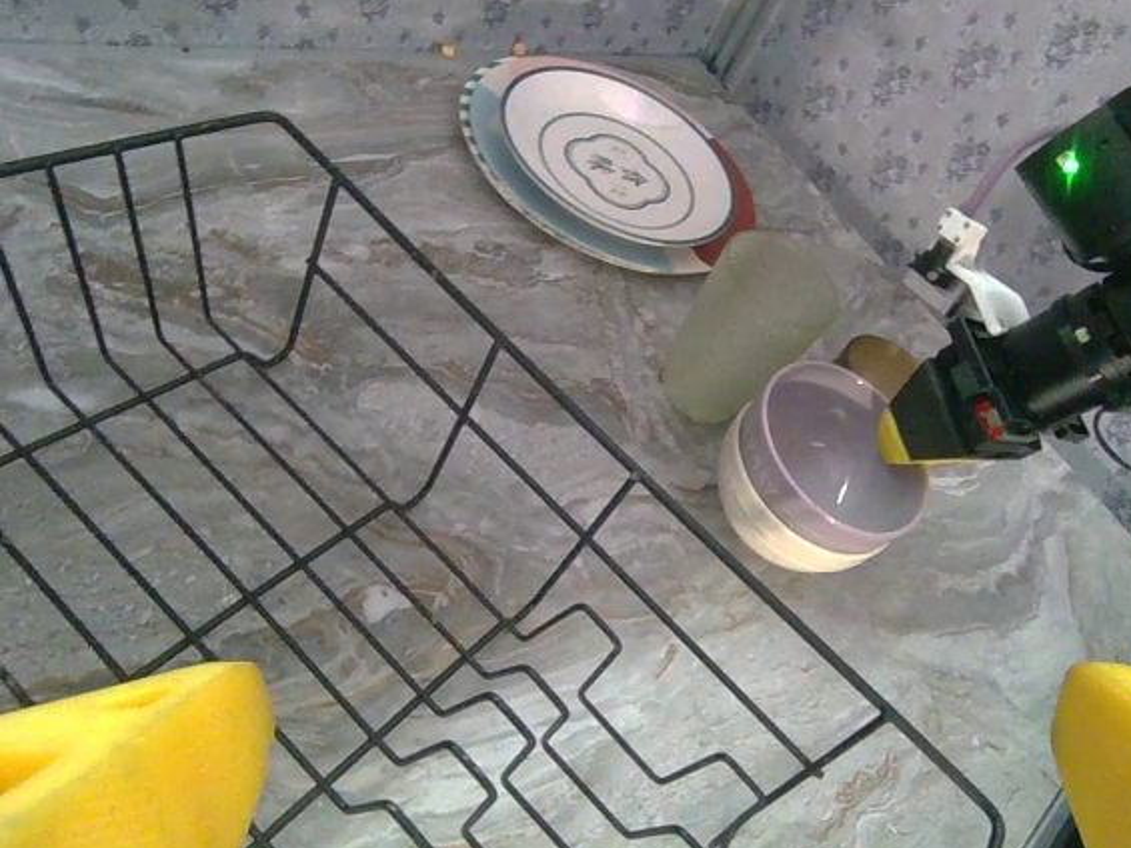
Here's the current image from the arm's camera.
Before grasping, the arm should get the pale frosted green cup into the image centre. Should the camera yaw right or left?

right

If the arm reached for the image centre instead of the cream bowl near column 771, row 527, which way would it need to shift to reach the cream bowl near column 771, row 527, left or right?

right

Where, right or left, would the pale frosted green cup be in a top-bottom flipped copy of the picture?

right

